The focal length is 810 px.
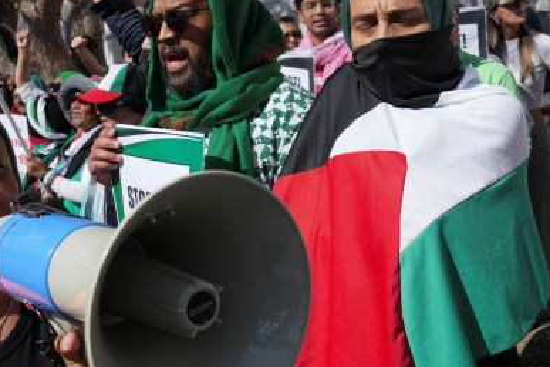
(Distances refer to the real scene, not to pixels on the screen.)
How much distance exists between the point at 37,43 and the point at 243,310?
8.19 metres

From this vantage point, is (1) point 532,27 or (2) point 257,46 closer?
(2) point 257,46

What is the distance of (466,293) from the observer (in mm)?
1931

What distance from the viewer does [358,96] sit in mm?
2140

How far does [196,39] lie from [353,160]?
0.80 m

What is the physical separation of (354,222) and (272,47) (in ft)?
2.79

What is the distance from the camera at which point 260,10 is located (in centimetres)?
268

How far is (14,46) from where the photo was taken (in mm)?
11547

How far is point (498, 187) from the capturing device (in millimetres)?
1950

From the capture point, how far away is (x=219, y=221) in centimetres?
139

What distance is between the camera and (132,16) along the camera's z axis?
3.55 metres

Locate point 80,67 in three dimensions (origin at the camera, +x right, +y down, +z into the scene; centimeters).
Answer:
(-228, -137, 981)

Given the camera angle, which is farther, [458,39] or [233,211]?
[458,39]

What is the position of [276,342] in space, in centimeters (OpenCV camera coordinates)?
(0, 26, 136)

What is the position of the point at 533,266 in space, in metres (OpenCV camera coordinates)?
(0.65, 0.21, 2.01)

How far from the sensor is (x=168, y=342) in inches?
54.3

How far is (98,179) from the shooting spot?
8.55 ft

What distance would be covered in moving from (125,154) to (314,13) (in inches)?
127

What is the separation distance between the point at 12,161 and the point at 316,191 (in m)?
0.72

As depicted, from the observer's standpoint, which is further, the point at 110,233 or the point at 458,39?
the point at 458,39

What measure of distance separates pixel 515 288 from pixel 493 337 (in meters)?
0.13

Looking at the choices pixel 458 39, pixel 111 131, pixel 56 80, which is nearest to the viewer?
pixel 111 131

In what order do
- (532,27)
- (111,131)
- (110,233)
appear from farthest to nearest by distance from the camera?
(532,27) → (111,131) → (110,233)
